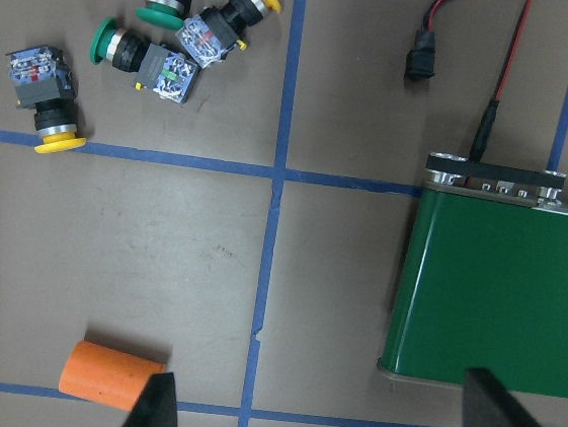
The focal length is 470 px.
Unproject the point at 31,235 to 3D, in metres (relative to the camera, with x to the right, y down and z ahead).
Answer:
(-0.220, 0.019, 0.407)

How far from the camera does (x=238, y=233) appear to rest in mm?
416

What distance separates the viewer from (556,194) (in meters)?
0.381

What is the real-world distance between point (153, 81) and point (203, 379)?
27.6cm

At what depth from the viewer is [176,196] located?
40.5 cm

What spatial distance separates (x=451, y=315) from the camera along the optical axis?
36.3cm

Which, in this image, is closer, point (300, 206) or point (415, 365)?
point (415, 365)

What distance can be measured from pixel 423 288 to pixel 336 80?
0.181 m

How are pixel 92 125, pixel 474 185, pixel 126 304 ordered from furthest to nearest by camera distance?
pixel 126 304 > pixel 92 125 > pixel 474 185

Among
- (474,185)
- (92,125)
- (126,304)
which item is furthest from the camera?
(126,304)

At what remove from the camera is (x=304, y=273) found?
427 millimetres

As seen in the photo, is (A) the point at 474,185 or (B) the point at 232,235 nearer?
(A) the point at 474,185

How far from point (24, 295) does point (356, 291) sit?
0.986ft

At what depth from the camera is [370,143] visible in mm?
402

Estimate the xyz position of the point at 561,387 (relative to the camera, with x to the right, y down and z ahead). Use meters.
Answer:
(0.224, 0.140, 0.380)

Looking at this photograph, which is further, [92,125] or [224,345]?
[224,345]

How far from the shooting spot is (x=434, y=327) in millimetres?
364

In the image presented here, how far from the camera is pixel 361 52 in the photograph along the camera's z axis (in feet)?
1.262

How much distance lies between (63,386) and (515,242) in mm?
384

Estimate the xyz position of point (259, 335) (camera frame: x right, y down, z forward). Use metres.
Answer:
(-0.023, 0.114, 0.440)

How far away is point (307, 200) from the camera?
41.1 cm

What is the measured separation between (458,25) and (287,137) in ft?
0.543

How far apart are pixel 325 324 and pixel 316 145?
0.166m
